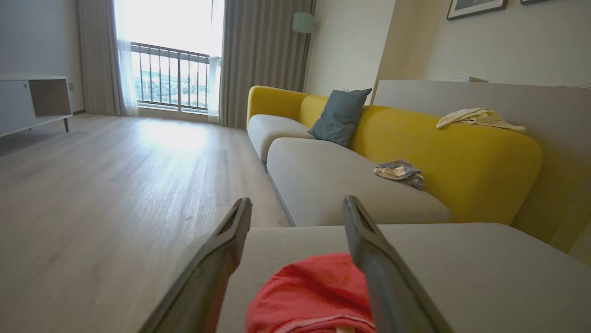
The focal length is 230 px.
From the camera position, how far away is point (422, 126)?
1.111 m

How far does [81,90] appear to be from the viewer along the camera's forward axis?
248.0cm

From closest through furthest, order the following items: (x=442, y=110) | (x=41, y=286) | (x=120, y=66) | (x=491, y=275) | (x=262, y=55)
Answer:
(x=491, y=275) → (x=41, y=286) → (x=442, y=110) → (x=120, y=66) → (x=262, y=55)

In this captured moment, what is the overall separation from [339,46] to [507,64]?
1.655 meters

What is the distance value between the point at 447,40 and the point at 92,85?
3.503m

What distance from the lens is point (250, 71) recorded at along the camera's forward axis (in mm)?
3150

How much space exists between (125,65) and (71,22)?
1.934 ft

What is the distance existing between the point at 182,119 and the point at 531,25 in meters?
3.363

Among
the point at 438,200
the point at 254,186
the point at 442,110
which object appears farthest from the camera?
the point at 254,186

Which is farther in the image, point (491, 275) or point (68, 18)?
point (68, 18)

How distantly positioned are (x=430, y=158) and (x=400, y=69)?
1.213 metres

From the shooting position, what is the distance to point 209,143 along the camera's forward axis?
7.517 feet

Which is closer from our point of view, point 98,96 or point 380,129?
point 380,129

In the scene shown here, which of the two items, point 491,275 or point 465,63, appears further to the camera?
point 465,63

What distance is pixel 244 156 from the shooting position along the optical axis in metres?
2.087

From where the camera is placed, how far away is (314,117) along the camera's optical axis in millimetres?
2209

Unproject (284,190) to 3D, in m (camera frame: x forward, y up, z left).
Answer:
(1.186, -0.123, 0.055)

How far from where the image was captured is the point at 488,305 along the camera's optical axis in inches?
15.57

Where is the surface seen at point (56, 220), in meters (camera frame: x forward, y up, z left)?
(0.922, -0.225, 1.002)

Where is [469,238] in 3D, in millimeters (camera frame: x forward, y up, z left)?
(625, -199, -485)

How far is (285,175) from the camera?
121.0cm

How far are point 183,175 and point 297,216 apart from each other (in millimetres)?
946

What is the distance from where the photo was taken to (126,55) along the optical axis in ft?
8.505
